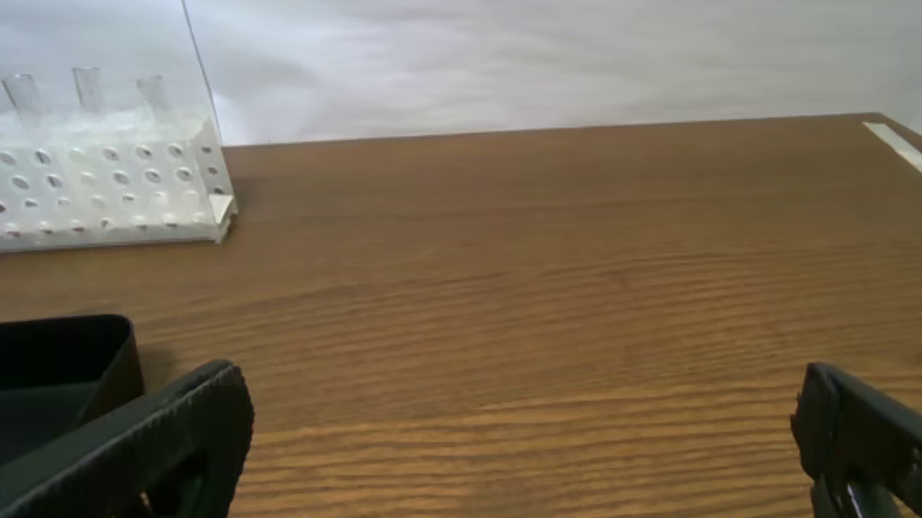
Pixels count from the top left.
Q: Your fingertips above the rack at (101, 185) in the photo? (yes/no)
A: No
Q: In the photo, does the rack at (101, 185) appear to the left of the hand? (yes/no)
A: Yes
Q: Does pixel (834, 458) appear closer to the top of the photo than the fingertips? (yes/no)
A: No
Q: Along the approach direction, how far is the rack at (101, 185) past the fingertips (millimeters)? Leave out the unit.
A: 270
